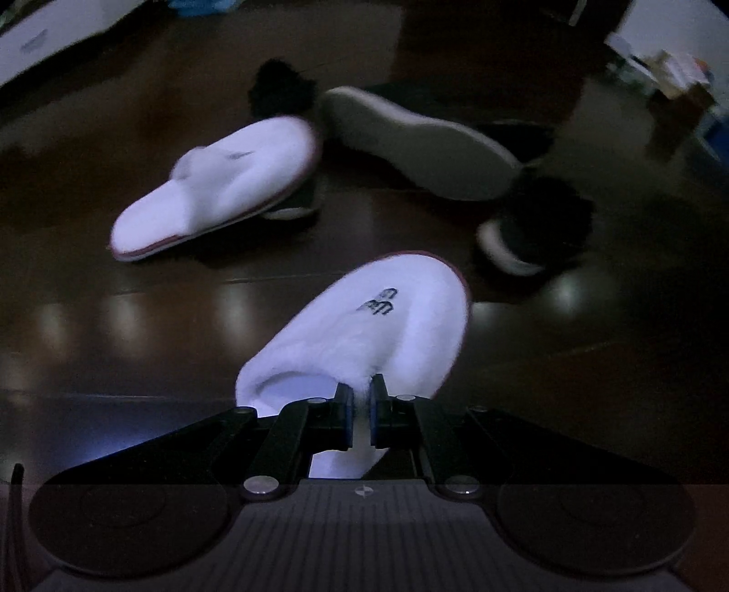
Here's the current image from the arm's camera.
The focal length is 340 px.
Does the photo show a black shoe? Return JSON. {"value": true}
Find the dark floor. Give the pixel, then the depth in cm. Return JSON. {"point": [137, 328], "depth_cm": 30.3}
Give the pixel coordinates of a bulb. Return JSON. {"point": null}
